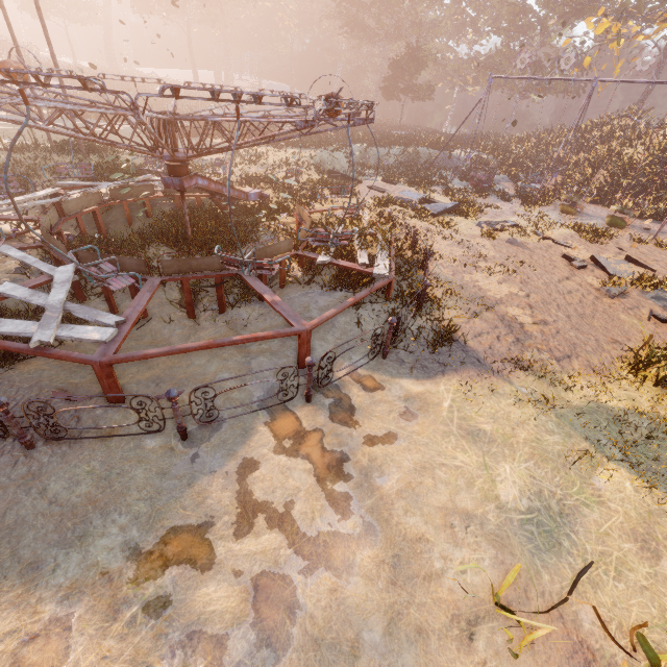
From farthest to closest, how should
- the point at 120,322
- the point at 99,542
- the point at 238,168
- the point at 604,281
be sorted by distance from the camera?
the point at 238,168 > the point at 604,281 > the point at 120,322 > the point at 99,542

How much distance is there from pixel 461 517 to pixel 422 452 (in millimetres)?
997

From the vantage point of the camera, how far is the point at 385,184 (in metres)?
21.2

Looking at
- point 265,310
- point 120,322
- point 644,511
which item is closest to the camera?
point 644,511

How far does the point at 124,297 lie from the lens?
8.56 metres

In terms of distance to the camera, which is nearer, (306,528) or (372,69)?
(306,528)

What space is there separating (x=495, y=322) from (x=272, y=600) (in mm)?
7112

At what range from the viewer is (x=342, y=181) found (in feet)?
67.0

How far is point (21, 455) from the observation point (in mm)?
4520

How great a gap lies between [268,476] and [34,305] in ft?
24.1

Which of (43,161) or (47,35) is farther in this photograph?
(43,161)

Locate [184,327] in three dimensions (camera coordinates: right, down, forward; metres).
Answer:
(-3.47, -0.13, 7.79)

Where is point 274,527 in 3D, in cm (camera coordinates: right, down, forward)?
(-72, 238, 409)

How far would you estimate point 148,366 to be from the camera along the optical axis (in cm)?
663

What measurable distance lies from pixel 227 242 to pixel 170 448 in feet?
21.6

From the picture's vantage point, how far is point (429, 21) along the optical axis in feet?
155

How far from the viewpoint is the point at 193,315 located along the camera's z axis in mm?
7723

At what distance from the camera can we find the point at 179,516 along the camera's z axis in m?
4.09

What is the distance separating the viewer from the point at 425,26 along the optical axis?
51250 mm

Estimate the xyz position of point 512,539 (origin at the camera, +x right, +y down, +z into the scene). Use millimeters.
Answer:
(2171, 2500, 4051)

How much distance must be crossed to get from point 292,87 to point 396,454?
96.7 m

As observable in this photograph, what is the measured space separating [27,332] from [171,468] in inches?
125

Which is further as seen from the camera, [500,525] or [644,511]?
[644,511]
